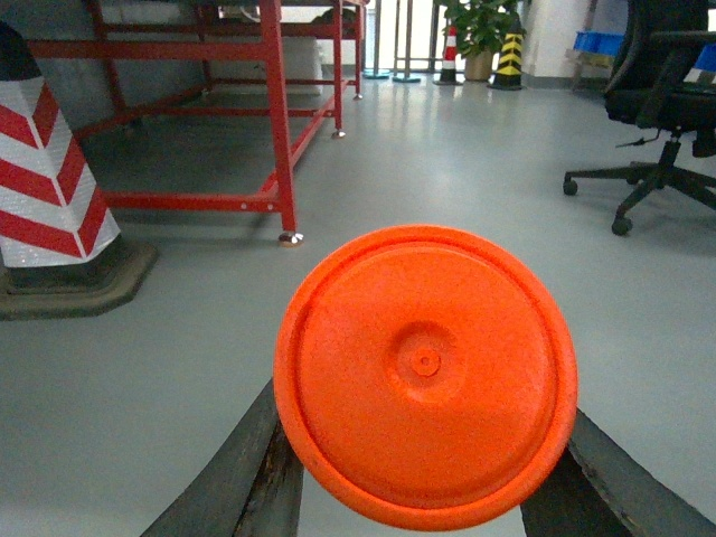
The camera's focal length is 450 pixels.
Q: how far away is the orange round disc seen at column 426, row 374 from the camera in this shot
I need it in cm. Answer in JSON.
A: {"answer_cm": 6.7}
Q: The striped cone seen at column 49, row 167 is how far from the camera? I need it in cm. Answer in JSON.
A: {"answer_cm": 100.3}
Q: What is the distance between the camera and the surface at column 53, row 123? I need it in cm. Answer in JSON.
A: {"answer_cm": 102.3}
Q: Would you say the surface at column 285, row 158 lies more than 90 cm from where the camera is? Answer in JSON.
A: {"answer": true}
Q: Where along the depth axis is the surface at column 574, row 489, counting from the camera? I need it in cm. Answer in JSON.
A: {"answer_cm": 6.8}
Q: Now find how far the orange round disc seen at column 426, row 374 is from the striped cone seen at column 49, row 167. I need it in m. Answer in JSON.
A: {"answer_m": 1.208}
